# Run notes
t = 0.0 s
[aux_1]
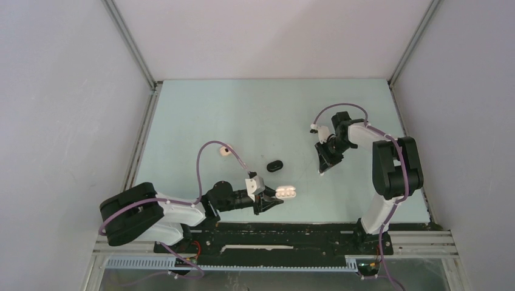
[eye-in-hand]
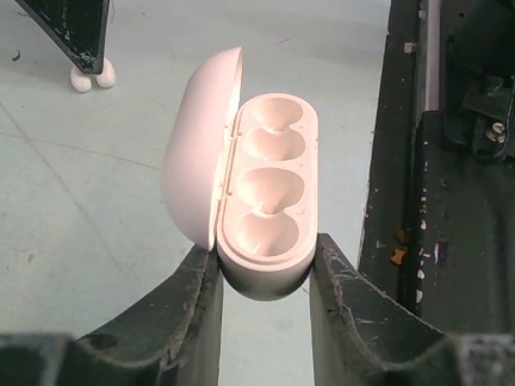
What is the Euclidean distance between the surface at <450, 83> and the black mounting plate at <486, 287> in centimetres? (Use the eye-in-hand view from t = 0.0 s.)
16
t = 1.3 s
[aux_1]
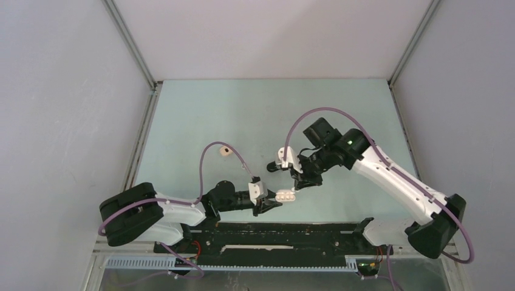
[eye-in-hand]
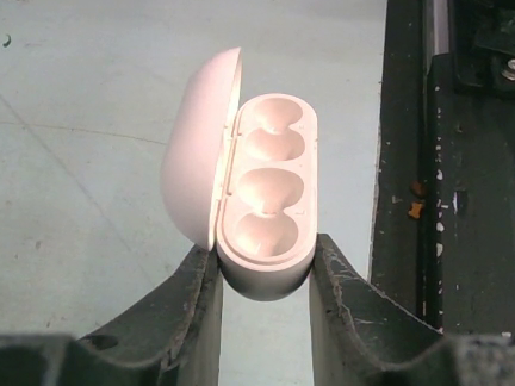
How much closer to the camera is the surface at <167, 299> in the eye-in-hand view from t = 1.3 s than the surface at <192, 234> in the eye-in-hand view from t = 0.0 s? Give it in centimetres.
2
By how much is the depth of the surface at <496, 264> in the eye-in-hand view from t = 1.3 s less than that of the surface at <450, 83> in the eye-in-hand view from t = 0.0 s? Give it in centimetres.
11
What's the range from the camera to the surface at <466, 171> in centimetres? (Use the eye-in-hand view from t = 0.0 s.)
32
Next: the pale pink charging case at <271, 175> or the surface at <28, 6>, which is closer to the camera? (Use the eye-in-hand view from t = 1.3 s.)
pale pink charging case at <271, 175>
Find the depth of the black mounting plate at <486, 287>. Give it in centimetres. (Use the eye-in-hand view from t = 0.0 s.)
28
